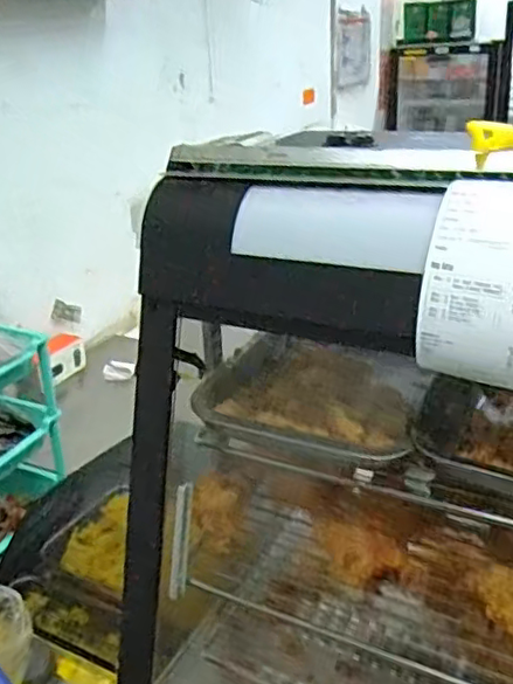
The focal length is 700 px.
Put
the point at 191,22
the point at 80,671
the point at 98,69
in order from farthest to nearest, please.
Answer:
1. the point at 191,22
2. the point at 98,69
3. the point at 80,671

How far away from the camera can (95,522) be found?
44.28 inches

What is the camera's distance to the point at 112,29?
5.487ft

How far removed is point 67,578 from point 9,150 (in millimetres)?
946

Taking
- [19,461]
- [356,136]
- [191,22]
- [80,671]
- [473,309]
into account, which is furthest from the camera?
[191,22]

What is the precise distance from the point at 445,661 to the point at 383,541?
0.246 m

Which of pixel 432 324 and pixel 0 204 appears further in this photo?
pixel 0 204

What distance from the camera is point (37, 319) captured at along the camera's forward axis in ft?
5.627

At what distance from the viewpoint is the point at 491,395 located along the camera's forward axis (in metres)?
0.689

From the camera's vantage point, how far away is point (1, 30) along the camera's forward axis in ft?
4.625

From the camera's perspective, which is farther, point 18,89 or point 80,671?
point 18,89

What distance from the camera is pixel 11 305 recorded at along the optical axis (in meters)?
1.642

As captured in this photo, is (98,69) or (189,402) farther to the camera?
(98,69)

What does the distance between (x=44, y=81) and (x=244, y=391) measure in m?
1.183

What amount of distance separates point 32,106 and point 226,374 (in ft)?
3.731

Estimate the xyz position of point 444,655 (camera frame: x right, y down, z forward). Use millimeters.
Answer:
(200, 335, 788)

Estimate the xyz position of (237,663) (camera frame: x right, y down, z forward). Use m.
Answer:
(-0.021, 0.339, 0.764)

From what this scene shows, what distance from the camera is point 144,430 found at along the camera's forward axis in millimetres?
636

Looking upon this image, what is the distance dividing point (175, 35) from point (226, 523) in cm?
159.9

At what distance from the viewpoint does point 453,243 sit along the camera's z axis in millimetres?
481

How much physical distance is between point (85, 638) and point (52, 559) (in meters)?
0.133

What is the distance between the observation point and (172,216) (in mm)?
603

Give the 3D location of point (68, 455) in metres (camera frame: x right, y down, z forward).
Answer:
(-0.459, 0.276, 1.703)
